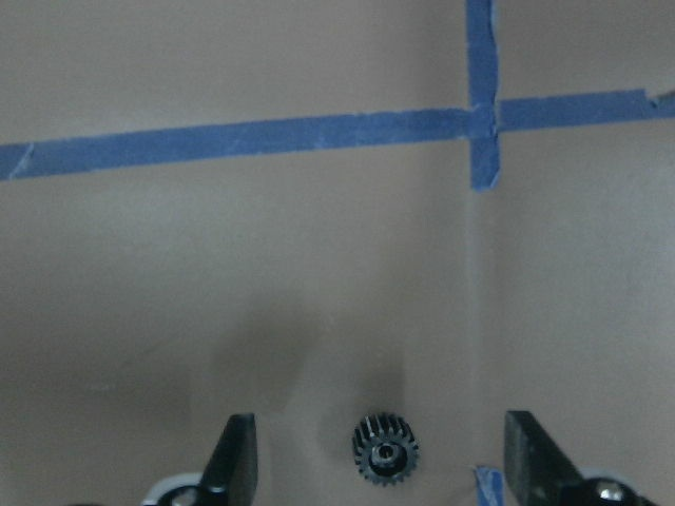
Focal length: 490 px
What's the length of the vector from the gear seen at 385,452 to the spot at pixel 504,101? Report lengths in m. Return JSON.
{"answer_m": 0.125}
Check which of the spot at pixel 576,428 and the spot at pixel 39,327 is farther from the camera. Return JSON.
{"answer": "spot at pixel 576,428"}
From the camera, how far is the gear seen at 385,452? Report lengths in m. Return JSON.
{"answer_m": 0.172}
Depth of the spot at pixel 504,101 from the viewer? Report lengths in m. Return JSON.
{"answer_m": 0.155}
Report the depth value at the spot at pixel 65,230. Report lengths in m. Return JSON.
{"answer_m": 0.150}
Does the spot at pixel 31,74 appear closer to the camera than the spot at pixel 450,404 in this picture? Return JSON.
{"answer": true}
